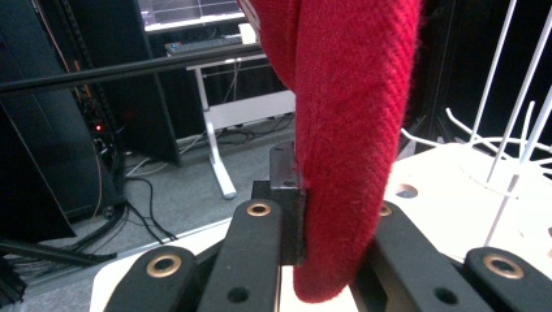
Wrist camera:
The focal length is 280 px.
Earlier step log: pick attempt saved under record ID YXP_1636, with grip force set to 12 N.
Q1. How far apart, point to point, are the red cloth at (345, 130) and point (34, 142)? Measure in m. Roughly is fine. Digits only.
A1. 1.5

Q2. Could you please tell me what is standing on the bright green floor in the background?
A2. The floor in the background is actually grey, and a white table or desk leg is standing on it.

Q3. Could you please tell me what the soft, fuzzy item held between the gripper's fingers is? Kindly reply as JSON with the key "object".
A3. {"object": "red cloth"}

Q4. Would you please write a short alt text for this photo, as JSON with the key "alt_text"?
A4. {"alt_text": "A black robot gripper holding a piece of red fabric above a white surface, with a white wire rack to the right."}

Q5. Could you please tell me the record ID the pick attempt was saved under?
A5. YXP_1636

